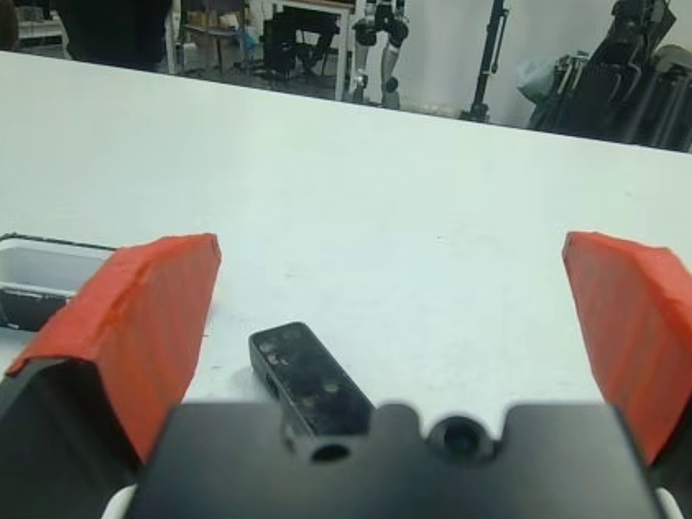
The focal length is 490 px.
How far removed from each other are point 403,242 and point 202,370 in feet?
0.555

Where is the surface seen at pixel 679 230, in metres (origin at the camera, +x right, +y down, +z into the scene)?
(0.284, -0.025, 0.398)

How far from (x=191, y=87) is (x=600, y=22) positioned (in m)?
3.171

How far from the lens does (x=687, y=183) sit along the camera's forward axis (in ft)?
1.703

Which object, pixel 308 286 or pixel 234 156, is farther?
pixel 234 156

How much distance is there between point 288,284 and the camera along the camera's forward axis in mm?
276

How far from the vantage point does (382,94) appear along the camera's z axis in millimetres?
3398

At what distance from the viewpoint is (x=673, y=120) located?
2.566 metres

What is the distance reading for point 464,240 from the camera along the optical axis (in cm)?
34.7

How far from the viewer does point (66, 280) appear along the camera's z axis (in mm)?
250

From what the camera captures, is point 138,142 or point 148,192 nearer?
point 148,192

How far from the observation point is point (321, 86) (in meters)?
3.804

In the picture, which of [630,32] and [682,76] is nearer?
[630,32]

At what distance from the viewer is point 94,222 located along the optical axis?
0.325 metres

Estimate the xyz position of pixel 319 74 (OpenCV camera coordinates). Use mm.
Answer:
(-195, -1425, 3928)

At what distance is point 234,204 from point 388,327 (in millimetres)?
174

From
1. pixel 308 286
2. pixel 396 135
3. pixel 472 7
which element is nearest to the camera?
pixel 308 286

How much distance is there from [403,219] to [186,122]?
293 mm

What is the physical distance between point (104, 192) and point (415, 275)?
0.757ft

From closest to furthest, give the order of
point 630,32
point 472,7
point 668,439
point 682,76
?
point 668,439, point 630,32, point 682,76, point 472,7

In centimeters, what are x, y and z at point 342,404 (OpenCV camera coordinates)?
(-0.1, 5.4, 18.0)

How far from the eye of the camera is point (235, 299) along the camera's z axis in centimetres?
26.0

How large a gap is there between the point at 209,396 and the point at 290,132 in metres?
0.396
